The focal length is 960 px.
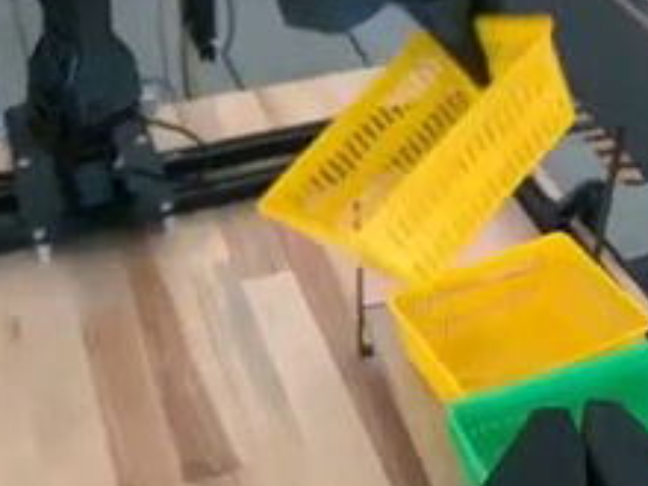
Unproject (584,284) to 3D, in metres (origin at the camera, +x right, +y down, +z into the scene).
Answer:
(0.193, 0.030, 0.683)

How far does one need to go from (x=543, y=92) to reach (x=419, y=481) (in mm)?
298

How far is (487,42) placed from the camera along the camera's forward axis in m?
0.516

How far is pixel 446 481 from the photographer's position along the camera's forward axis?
0.662m

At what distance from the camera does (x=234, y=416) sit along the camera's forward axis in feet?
2.371

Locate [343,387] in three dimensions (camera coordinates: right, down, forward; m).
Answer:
(0.017, 0.111, 0.739)

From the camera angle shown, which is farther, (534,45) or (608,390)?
(608,390)

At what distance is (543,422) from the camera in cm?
9.4

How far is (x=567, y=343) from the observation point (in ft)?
2.290

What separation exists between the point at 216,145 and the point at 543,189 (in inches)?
12.61

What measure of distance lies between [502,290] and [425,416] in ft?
0.362

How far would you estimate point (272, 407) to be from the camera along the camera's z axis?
2.387 ft

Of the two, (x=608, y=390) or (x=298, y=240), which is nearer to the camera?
(x=608, y=390)

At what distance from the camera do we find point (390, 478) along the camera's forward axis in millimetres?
672

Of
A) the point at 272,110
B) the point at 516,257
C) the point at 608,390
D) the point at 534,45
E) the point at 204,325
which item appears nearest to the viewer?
the point at 534,45

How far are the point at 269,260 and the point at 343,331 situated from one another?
10.9cm

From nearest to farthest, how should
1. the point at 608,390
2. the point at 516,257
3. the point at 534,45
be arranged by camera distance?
the point at 534,45, the point at 608,390, the point at 516,257

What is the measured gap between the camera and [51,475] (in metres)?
0.692

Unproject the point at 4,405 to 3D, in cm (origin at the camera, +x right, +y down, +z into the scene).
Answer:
(-23.1, 12.1, 74.3)

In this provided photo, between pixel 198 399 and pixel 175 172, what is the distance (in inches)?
10.81

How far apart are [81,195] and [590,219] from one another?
0.450 metres

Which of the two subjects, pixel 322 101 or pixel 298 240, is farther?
pixel 322 101

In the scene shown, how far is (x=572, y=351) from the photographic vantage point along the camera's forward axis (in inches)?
27.18
